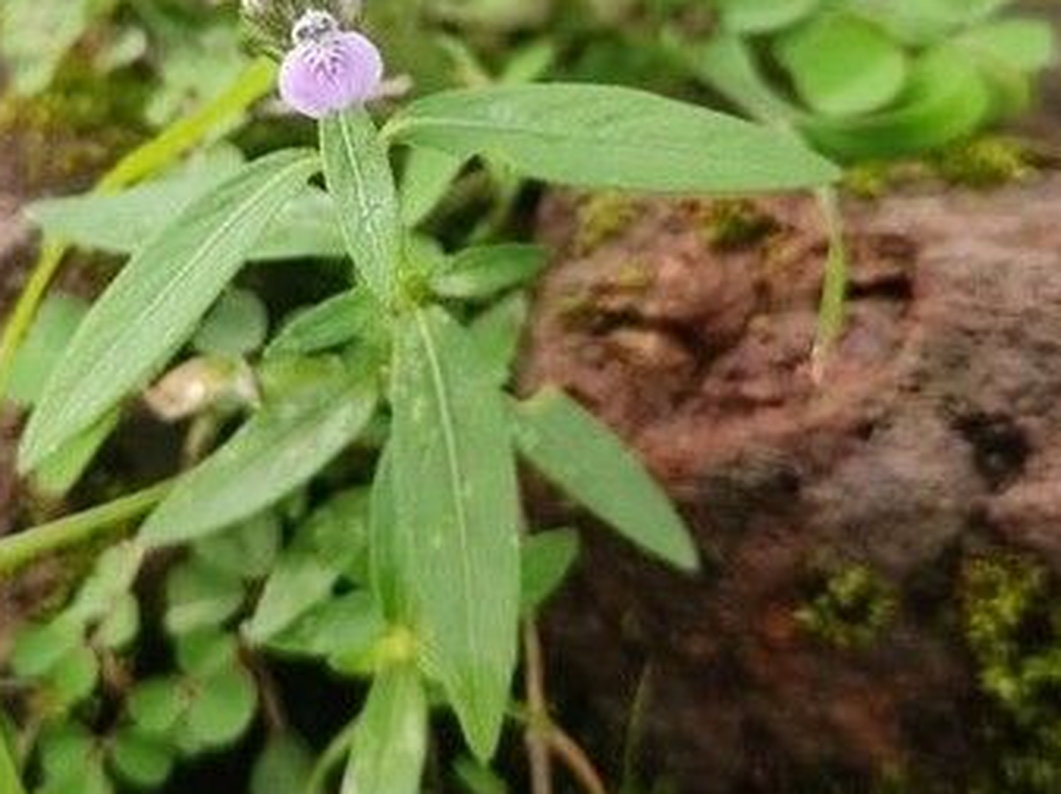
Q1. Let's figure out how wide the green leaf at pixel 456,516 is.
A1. The real width of the green leaf at pixel 456,516 is roughly 0.01 metres.

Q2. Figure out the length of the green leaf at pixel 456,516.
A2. Based on the photo, the length of the green leaf at pixel 456,516 is estimated at 0.03 metres.

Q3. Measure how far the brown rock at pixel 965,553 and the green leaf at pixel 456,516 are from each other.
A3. Straight-line distance, the brown rock at pixel 965,553 to the green leaf at pixel 456,516: 0.05 metres.

